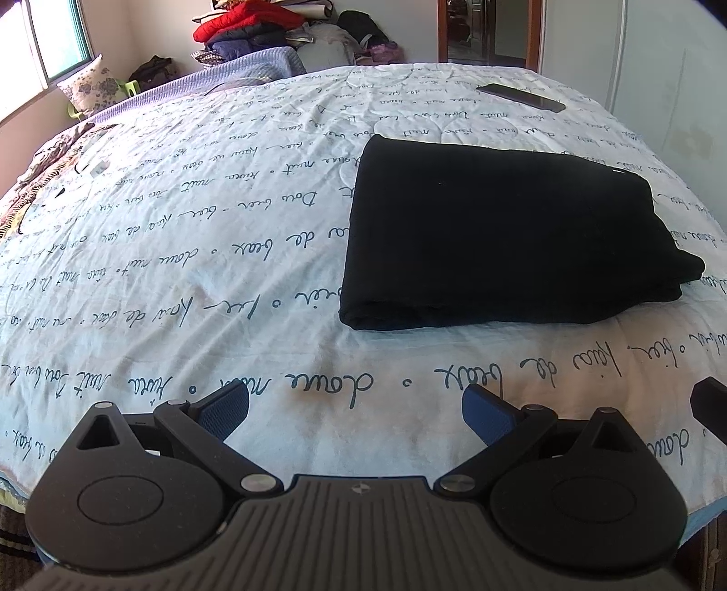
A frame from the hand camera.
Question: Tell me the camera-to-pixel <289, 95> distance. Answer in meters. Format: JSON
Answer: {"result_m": 0.567}

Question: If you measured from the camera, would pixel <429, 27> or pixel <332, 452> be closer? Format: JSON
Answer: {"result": "pixel <332, 452>"}

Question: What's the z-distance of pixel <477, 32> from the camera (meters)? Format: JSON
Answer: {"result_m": 3.071}

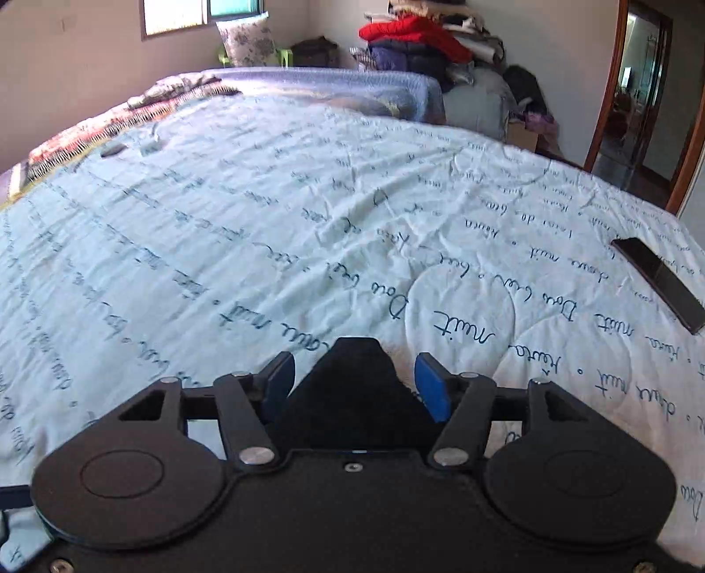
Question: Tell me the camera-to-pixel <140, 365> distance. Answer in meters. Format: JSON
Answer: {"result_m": 0.185}

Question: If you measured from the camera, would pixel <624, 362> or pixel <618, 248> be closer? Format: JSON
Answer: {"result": "pixel <624, 362>"}

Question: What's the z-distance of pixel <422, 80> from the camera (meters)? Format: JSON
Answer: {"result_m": 0.980}

